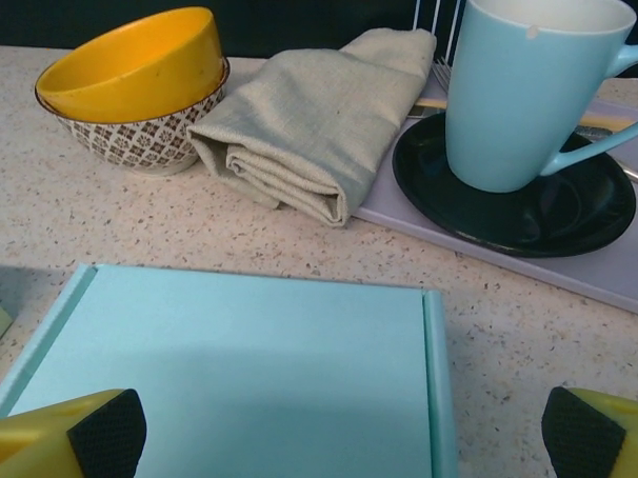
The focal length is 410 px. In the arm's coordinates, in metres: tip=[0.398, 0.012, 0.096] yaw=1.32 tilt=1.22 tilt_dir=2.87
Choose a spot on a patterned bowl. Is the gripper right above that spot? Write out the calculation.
Patterned bowl: at (154, 146)
Going straight down, the gripper lands at: (338, 470)
Gap right in the picture ≈ -0.110 m
Gap up in the picture ≈ 0.178 m
Picture right, in the arm's axes = (cos(yaw), sin(yaw)) = (cos(1.32), sin(1.32)) = (0.248, 0.969)
Picture up, in the arm's axes = (-sin(yaw), cos(yaw)) = (-0.969, 0.248)
Move = gap right × picture right + gap up × picture up = -0.110 × (0.248, 0.969) + 0.178 × (-0.969, 0.248) = (-0.200, -0.062) m
Goal = tip + move = (0.398, 0.012) + (-0.200, -0.062) = (0.198, -0.050) m
Distance to move = √((-0.200)² + (-0.062)²) = 0.209 m
Lined up (within 0.02 m)? 0.209 ≥ 0.02, so no
